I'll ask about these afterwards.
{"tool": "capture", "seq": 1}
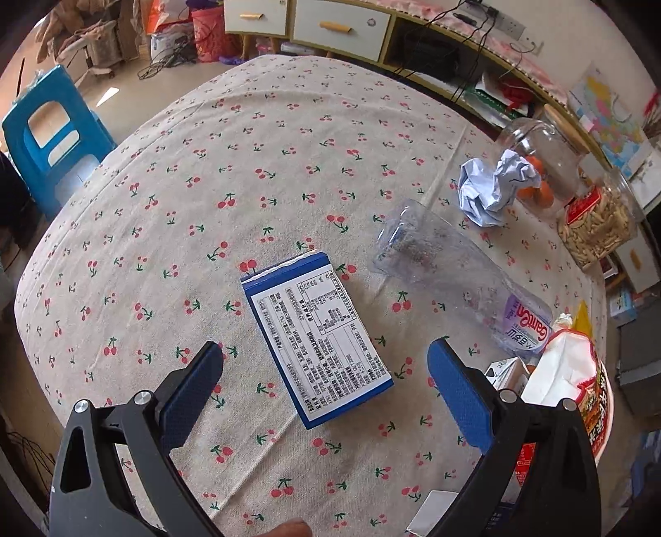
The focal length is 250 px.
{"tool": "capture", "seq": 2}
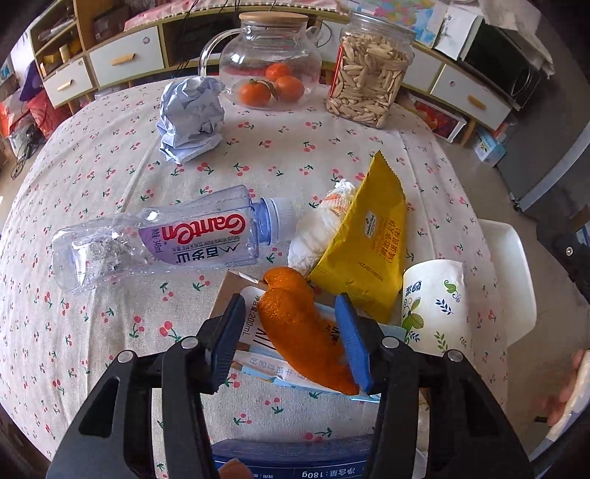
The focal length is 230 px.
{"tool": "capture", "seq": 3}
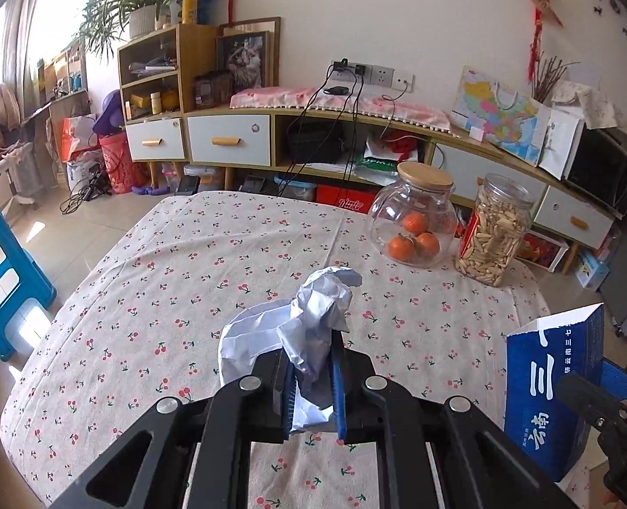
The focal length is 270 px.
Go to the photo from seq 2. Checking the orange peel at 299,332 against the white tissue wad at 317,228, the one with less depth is the orange peel.
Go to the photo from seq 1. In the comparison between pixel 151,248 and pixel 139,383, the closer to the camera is pixel 139,383.
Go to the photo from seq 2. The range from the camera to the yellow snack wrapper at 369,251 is 16.1 centimetres.
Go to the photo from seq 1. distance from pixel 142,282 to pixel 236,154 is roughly 14.4 centimetres
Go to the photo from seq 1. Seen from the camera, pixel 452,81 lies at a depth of 59.3 centimetres.
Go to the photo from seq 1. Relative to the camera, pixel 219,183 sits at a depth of 20.0 centimetres.
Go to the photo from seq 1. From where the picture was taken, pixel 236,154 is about 21.6 centimetres away.
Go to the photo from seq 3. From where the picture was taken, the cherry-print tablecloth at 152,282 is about 32.8 centimetres away.
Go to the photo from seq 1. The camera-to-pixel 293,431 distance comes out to 13.5 centimetres.
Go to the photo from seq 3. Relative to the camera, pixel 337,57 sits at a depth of 89.5 centimetres.
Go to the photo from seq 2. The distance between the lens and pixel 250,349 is 11.9 centimetres.
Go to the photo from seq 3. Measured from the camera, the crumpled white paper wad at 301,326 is 9.8 centimetres away.
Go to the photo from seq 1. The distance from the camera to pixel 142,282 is 15.9 centimetres.
